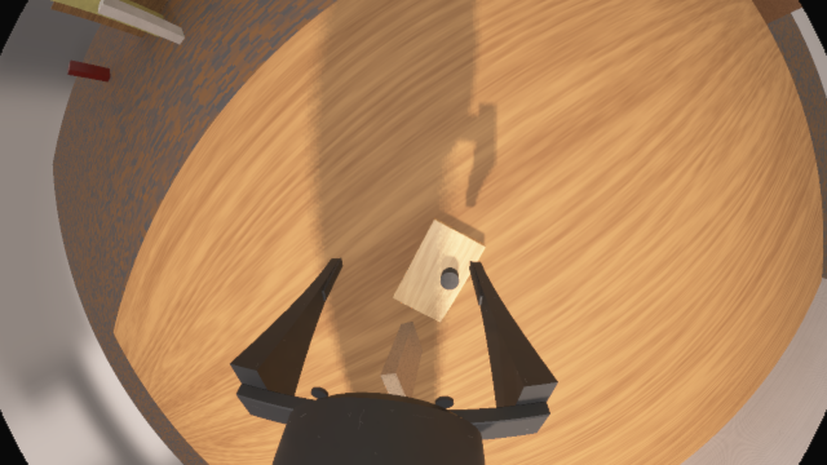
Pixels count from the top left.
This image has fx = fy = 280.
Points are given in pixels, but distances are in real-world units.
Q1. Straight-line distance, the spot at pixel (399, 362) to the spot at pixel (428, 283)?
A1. 6.6 cm.

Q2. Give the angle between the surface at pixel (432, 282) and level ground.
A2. 0 deg.

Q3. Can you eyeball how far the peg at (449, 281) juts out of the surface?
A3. 1.3 cm.

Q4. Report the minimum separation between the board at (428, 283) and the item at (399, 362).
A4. 1.6 cm.

